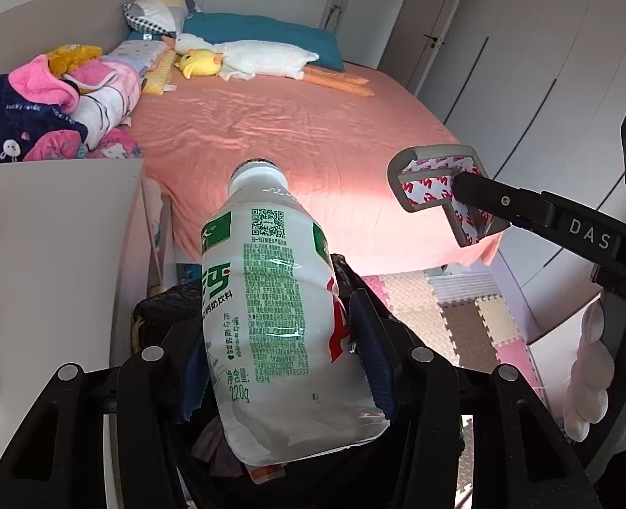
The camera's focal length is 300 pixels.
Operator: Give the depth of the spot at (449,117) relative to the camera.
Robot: 85.9 inches
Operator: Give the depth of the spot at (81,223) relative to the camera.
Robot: 10.1 inches
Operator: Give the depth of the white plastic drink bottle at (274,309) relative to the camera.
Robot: 3.6 inches
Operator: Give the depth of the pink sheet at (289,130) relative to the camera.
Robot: 40.8 inches
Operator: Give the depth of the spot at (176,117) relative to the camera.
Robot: 34.7 inches
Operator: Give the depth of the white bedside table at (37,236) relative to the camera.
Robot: 8.8 inches
